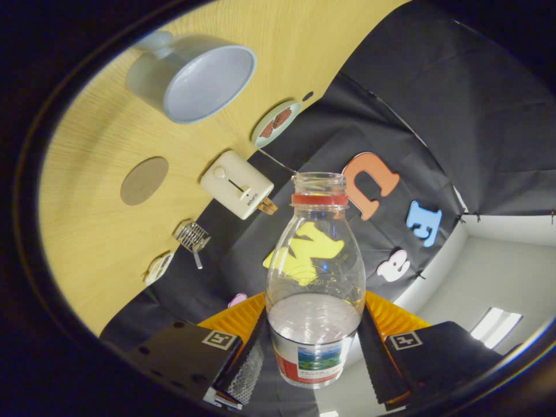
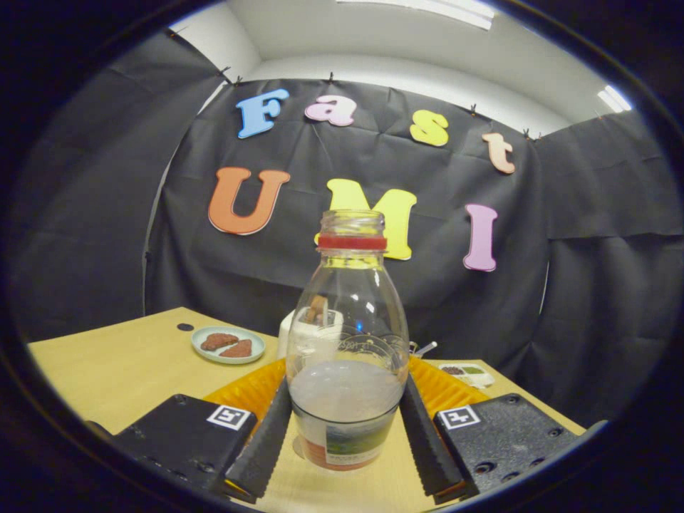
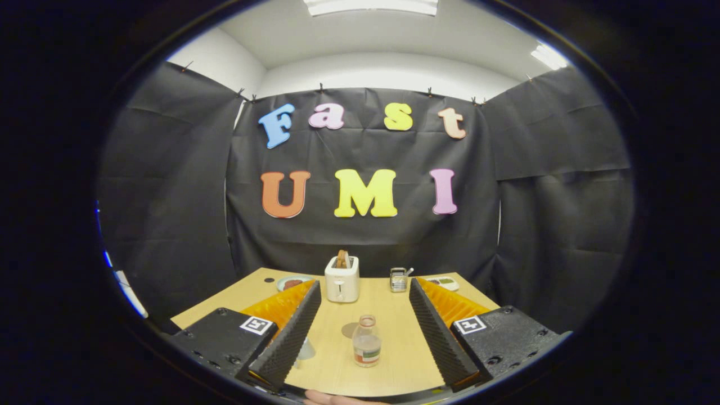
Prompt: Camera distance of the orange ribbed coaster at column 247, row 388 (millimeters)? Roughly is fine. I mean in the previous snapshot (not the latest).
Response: 89 mm.

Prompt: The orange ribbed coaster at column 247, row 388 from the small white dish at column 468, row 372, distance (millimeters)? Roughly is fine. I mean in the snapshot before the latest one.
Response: 680 mm.

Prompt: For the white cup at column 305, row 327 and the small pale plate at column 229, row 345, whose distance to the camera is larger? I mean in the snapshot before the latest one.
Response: The small pale plate.

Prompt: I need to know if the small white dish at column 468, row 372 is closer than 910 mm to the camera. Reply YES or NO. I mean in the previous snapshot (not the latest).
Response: YES.

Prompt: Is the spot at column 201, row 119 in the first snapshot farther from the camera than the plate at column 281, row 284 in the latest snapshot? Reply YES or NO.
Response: NO.

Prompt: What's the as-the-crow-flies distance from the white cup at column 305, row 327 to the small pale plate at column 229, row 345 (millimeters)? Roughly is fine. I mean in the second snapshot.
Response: 545 mm.

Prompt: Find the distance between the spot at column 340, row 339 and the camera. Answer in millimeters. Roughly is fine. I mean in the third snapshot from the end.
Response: 80 mm.

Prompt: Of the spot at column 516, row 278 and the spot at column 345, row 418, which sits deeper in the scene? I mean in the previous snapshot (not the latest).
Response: The spot at column 516, row 278.

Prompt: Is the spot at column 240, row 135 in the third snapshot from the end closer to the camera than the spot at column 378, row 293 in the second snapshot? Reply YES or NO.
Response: NO.

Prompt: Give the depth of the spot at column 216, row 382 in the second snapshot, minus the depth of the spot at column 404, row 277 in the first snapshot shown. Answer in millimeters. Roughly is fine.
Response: -670 mm.

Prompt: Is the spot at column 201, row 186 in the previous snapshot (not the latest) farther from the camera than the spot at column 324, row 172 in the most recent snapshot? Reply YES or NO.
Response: NO.

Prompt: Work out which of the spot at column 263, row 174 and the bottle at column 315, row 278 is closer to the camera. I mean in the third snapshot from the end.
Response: The bottle at column 315, row 278.

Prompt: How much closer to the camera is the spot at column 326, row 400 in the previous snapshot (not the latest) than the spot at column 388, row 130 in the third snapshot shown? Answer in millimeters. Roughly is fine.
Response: 930 mm.

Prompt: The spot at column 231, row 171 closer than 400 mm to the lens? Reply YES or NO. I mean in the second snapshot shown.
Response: NO.

